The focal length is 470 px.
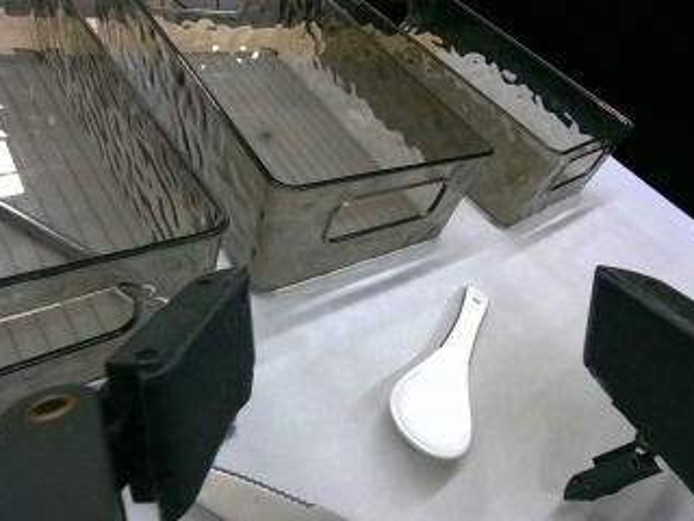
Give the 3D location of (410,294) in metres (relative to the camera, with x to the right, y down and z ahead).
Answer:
(0.040, 0.021, 0.288)

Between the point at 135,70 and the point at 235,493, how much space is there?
0.259m

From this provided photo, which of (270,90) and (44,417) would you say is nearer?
(44,417)

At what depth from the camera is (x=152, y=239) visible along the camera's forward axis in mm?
254

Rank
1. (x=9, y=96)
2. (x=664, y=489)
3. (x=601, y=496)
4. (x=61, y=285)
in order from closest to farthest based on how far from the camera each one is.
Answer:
(x=61, y=285), (x=601, y=496), (x=664, y=489), (x=9, y=96)

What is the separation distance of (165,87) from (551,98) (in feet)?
1.163

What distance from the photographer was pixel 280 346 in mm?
238

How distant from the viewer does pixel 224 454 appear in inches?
7.72

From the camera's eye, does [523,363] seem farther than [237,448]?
Yes

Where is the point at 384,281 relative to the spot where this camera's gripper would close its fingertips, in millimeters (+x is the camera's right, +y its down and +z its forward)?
(5, 5, 177)

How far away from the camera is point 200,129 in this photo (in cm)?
24.9

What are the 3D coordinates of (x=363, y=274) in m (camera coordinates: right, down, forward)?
(0.011, 0.009, 0.287)

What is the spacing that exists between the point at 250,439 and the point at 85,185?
0.553 ft

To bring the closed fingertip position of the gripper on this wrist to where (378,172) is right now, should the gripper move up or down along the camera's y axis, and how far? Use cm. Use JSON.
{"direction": "up", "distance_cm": 5.0}

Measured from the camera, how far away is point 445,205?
29.7 cm

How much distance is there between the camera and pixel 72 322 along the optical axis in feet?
0.694

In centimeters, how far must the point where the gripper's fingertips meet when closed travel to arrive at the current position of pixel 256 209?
12.6

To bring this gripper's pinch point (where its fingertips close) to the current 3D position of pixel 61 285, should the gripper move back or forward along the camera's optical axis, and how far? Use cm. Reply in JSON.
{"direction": "forward", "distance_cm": 3.7}

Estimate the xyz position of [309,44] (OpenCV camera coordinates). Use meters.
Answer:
(-0.032, -0.185, 0.406)

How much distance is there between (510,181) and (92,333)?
0.928 ft

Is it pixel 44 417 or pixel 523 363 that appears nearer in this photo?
pixel 44 417

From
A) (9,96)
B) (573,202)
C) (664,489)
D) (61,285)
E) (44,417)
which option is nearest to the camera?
(44,417)

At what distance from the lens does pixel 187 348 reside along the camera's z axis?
7.1 centimetres

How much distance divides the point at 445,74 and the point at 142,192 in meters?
0.236

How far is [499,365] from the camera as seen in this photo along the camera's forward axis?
270mm

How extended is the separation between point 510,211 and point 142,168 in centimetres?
25.5

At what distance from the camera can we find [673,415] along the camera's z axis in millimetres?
73
